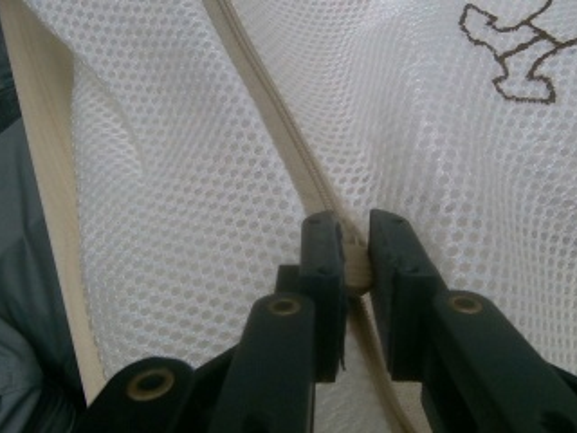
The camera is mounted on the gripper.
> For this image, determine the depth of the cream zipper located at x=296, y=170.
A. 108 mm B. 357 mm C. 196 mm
A
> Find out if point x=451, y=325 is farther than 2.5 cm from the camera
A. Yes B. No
A
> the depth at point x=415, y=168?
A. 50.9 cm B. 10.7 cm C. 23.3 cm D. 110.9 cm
B
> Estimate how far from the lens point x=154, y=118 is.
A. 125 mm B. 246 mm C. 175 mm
A
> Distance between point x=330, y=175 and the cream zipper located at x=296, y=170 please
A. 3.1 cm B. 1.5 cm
B
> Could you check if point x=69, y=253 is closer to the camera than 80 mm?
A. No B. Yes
A
